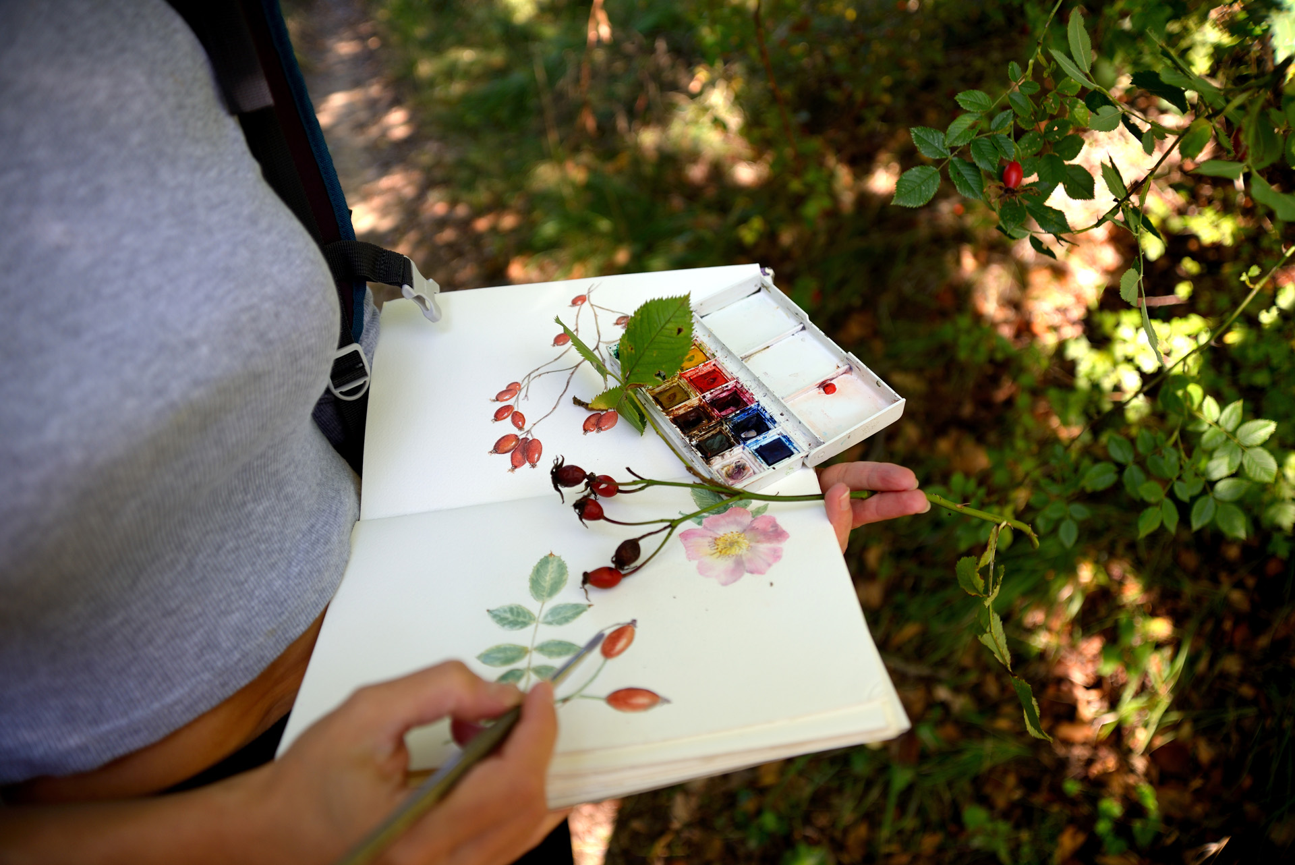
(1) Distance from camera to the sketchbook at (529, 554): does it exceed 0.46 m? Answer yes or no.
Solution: no
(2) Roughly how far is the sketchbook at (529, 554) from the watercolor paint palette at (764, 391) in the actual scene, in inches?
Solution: about 4.2 in
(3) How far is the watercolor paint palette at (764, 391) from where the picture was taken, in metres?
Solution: about 0.324 m
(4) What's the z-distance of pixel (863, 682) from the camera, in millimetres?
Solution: about 255 mm
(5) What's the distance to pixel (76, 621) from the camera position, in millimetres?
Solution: about 230 mm
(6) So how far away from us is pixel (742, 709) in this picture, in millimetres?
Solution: about 253 mm
